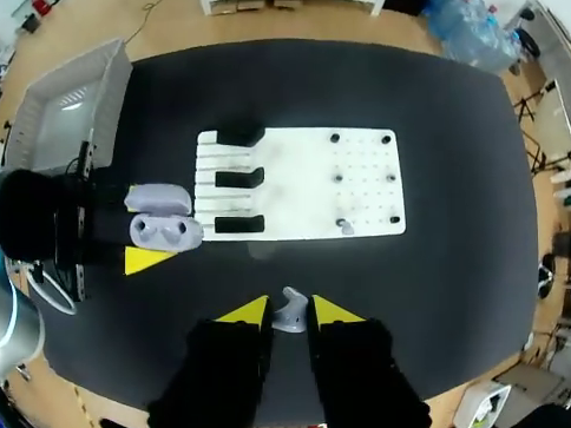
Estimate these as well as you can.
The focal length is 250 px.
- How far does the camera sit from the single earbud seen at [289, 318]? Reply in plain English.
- 9.6 centimetres, roughly.
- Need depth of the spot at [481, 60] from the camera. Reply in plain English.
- I'd say 96.1 centimetres.
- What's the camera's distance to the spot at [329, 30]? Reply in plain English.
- Somewhere near 120.5 centimetres.
